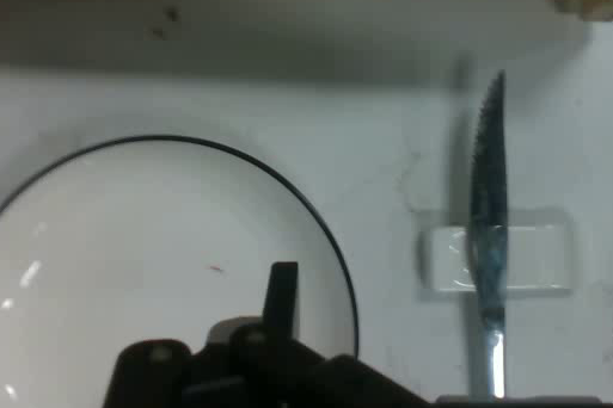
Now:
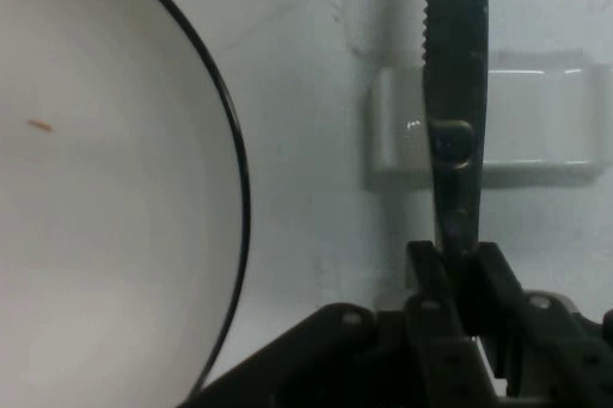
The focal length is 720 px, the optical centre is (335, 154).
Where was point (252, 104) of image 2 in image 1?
[345, 247]
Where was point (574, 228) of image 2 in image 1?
[558, 324]
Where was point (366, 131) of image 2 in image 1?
[420, 263]
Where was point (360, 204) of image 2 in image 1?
[418, 312]
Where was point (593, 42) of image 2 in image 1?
[567, 200]
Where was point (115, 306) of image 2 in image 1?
hidden
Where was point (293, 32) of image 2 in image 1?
[370, 198]
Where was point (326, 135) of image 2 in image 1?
[395, 266]
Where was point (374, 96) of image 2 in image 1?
[427, 244]
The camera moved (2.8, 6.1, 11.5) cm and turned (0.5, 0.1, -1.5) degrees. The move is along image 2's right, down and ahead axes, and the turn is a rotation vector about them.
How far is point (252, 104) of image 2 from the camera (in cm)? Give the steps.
Match in image 1: (345, 247)
Lens distortion: small
Without the rotation = (345, 247) rotated by (-0.5, -0.1, 1.5) degrees = (341, 254)
Disparity in y = 254 - 104 = 150 px
Pixels from centre = 254 - 154 = 100 px
Depth = (focal length * move down - pixels from centre * move ahead) / disparity = (720 * 6.1 - 100 * 11.5) / 150 = (4392 - 1150) / 150 = 3242 / 150 = 21.6 cm
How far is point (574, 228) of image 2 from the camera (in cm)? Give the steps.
Match in image 1: (558, 324)
Lens distortion: small
Without the rotation = (558, 324) rotated by (-0.5, -0.1, 1.5) degrees = (552, 336)
Disparity in y = 336 - 228 = 108 px
Pixels from centre = 336 - 154 = 182 px
Depth = (focal length * move down - pixels from centre * move ahead) / disparity = (720 * 6.1 - 182 * 11.5) / 108 = (4392 - 2093) / 108 = 2299 / 108 = 21.3 cm
